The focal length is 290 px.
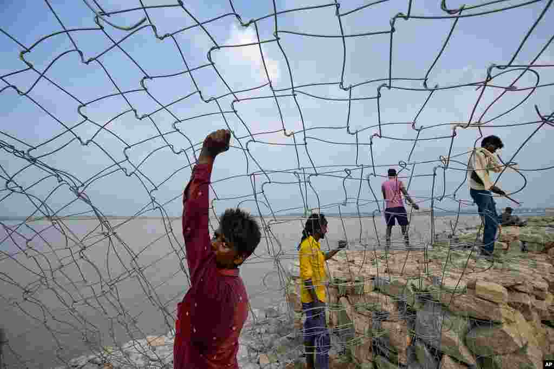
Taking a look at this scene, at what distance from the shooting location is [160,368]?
3.11 m

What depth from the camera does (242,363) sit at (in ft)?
12.0

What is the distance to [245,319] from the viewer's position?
1.38 m

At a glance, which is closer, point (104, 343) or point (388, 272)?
point (388, 272)

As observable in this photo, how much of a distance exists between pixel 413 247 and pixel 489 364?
1.24 metres

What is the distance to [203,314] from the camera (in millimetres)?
1160

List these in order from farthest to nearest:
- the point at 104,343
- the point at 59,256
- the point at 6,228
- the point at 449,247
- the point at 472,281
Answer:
the point at 59,256, the point at 104,343, the point at 472,281, the point at 449,247, the point at 6,228

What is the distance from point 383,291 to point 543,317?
5.60 feet

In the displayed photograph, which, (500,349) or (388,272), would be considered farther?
(388,272)

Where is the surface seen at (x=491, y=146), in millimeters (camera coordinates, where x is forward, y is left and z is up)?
(3492, -2617, 469)

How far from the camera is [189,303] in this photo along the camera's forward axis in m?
1.19

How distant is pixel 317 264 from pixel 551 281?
2.97 m

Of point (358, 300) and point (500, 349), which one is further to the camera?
point (358, 300)

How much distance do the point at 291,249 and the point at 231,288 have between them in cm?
175

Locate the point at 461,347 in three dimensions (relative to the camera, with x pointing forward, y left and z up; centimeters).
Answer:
(275, -177, -156)

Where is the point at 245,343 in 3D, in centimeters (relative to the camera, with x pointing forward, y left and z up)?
(409, 44, -228)

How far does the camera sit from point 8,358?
3.67 metres

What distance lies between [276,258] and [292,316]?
1967 millimetres

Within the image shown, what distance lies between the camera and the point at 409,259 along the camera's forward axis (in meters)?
4.48

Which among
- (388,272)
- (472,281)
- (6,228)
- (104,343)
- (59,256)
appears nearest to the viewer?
(6,228)

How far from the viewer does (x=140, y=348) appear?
12.9 feet

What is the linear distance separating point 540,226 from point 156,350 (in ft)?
24.8

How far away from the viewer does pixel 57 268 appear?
2.15 metres
